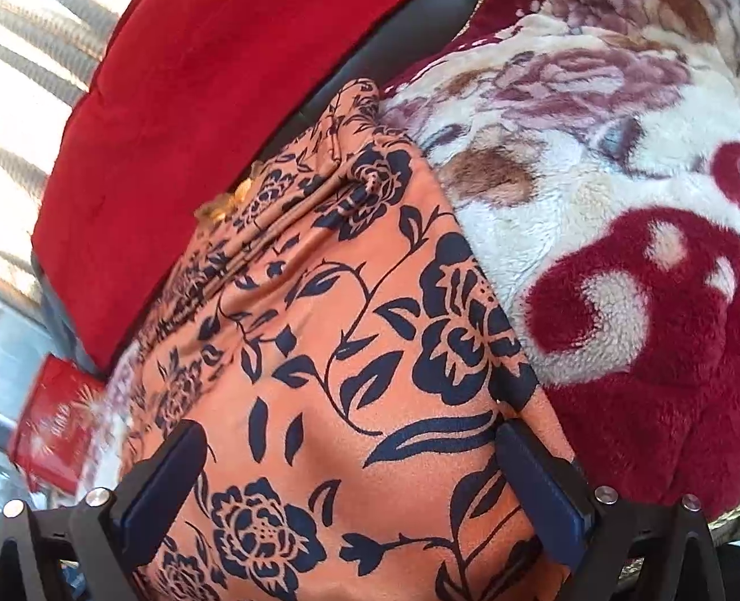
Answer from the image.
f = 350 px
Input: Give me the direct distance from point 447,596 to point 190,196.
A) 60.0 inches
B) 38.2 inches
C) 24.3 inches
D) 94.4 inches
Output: C) 24.3 inches
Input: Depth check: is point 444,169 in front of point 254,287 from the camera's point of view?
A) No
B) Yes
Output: B) Yes
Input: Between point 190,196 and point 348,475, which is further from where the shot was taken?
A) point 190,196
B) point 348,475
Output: A) point 190,196
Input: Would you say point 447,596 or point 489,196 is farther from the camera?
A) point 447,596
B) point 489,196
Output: B) point 489,196
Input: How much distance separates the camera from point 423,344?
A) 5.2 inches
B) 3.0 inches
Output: A) 5.2 inches
